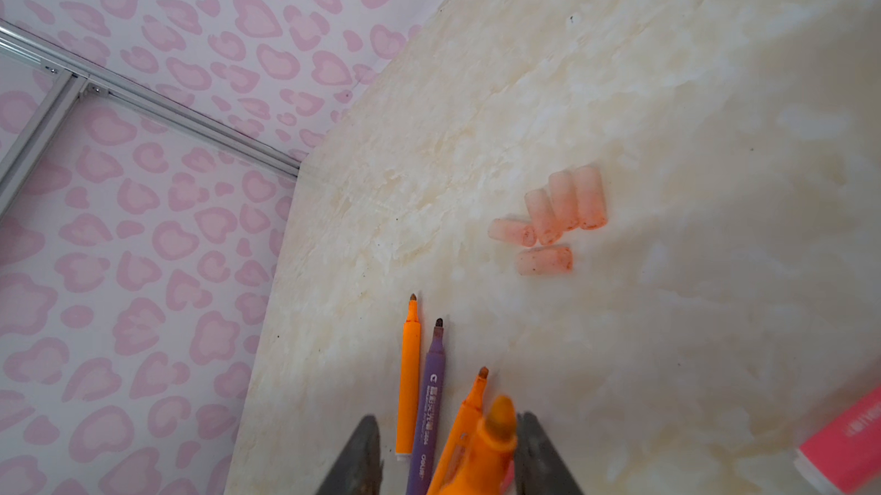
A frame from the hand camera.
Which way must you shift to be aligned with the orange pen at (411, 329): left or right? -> Left, as far as I can tell.
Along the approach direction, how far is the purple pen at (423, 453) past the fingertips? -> 10.7 cm more.
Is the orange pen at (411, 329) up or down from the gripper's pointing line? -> In the end effector's frame, pointing straight at the orange pen at (411, 329) requires the gripper to move down.
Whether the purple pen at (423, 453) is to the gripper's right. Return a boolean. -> False
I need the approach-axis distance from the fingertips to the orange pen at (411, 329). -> 18.8 cm from the fingertips.
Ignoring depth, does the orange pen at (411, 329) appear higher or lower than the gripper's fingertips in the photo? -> In the photo, the orange pen at (411, 329) appears higher than the gripper's fingertips.
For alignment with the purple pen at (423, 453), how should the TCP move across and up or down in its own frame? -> The gripper should go 1.3 cm to the left and 17.0 cm down.
